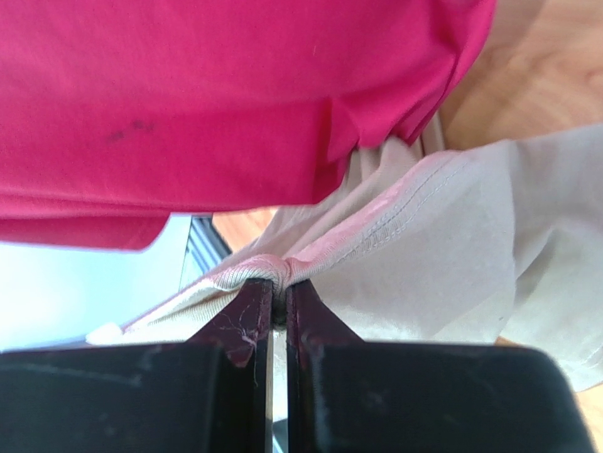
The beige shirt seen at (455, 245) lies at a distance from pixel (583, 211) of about 10 centimeters.
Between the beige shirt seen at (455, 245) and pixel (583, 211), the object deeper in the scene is pixel (583, 211).
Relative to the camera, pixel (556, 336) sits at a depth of 25 centimeters.
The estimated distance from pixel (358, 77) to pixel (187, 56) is 11 centimeters.
